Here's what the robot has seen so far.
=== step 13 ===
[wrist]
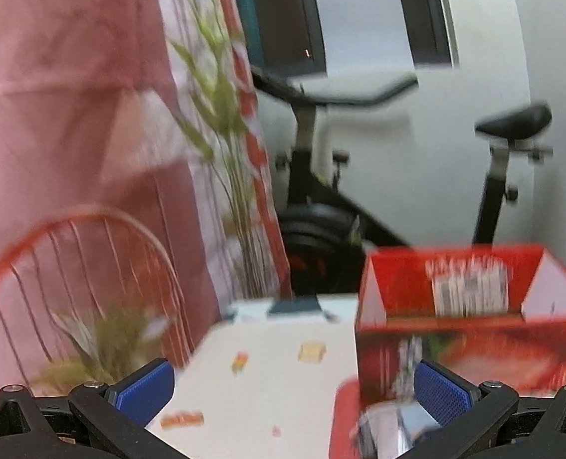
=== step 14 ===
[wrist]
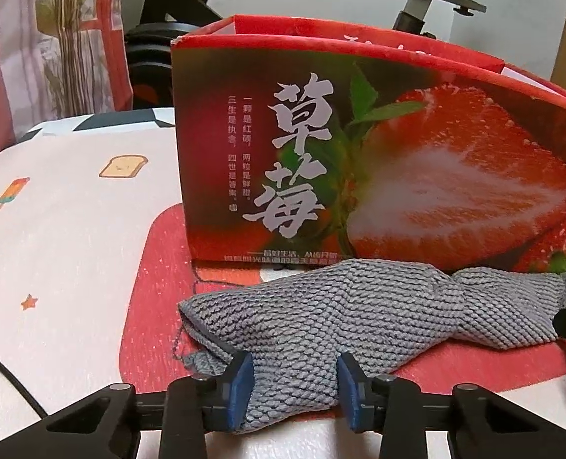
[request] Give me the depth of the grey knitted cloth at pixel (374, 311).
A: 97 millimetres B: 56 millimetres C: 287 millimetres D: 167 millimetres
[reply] D
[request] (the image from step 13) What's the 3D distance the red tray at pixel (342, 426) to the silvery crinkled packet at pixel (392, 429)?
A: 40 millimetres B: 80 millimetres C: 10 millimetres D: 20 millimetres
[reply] B
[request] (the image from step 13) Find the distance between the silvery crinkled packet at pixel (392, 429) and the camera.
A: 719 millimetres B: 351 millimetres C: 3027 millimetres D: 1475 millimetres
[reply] B
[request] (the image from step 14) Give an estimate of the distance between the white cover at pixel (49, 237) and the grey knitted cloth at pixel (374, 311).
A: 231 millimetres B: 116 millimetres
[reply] A
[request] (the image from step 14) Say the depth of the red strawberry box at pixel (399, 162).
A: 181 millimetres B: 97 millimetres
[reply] A
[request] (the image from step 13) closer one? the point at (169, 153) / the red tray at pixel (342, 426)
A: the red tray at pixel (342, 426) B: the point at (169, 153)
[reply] A
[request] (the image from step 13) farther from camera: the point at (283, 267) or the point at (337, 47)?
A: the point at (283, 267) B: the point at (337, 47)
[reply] B
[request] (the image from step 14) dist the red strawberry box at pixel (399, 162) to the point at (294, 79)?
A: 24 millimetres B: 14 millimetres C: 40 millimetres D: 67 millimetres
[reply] D
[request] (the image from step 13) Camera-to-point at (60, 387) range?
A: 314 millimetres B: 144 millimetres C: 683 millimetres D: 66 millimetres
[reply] A
